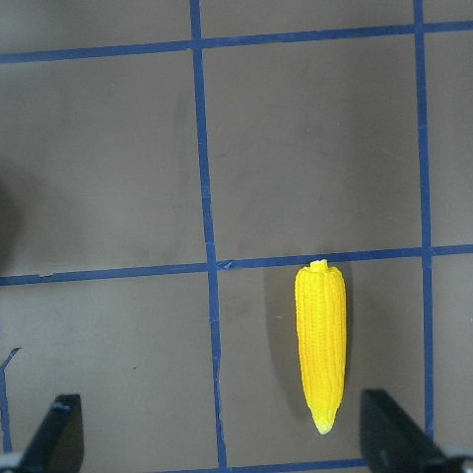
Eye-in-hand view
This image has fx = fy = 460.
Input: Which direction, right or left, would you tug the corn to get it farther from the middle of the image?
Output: Right.
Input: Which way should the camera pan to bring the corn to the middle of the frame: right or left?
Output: Right.
